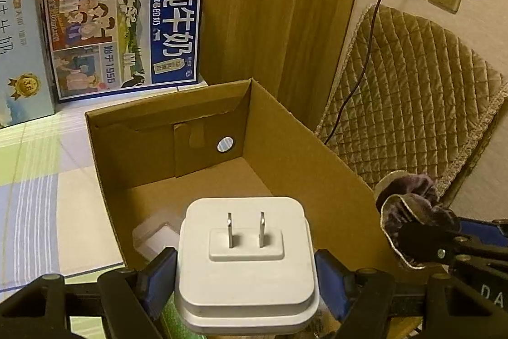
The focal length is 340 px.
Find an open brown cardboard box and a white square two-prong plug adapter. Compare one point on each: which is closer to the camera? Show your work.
Open brown cardboard box: at (301, 157), depth ≈ 37.0 cm
White square two-prong plug adapter: at (244, 261), depth ≈ 12.7 cm
Compare the depths: 12.7 < 37.0
Answer: white square two-prong plug adapter
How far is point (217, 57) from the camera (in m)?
0.743
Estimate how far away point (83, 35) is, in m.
0.493
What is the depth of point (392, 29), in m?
0.677
